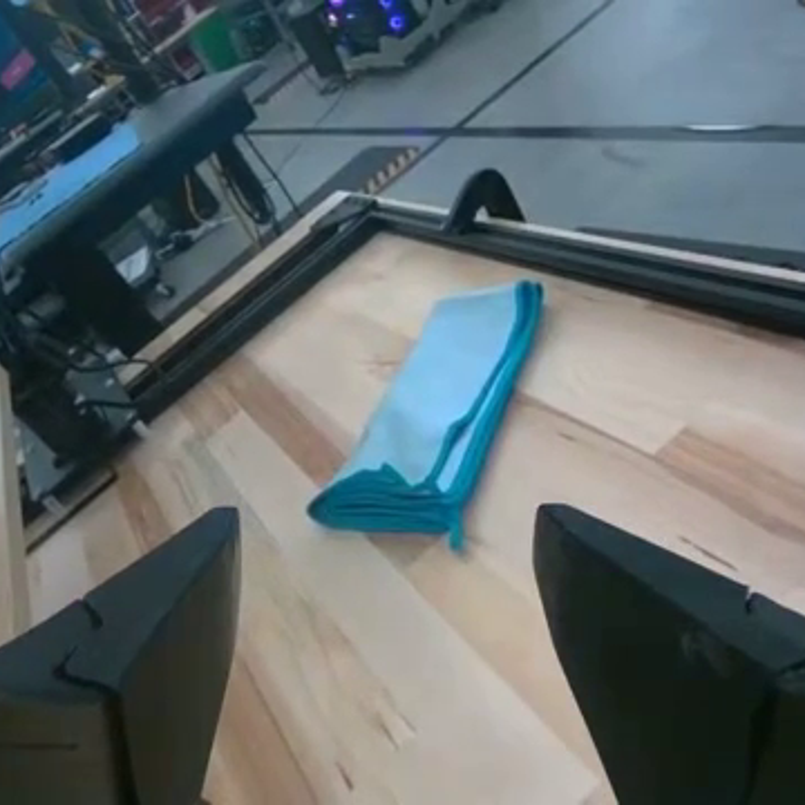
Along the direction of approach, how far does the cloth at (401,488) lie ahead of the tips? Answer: ~27.1 centimeters
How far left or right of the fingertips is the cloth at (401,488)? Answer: right: 3.6 centimeters
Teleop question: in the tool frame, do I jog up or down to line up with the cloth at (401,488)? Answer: down
